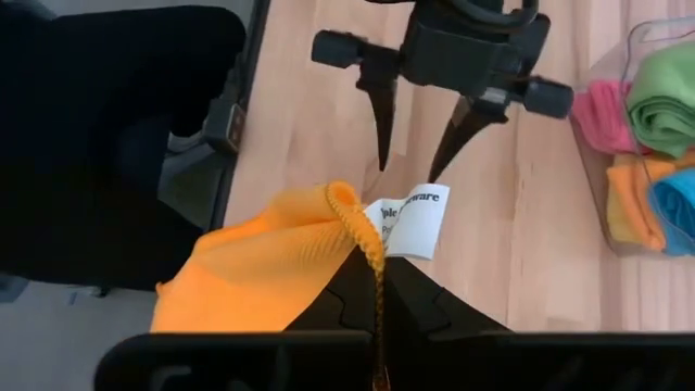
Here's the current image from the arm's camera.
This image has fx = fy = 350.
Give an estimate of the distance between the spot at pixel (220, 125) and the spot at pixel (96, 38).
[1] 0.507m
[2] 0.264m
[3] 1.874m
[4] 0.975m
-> [1] 0.507m
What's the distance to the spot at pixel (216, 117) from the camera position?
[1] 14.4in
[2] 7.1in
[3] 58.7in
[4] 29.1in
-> [1] 14.4in
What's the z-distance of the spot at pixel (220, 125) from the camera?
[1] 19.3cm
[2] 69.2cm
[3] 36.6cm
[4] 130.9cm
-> [3] 36.6cm
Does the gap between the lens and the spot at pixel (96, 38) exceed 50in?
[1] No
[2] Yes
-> [1] No
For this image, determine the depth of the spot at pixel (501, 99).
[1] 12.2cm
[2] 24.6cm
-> [2] 24.6cm
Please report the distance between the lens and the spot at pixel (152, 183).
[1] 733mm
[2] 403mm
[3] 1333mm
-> [1] 733mm
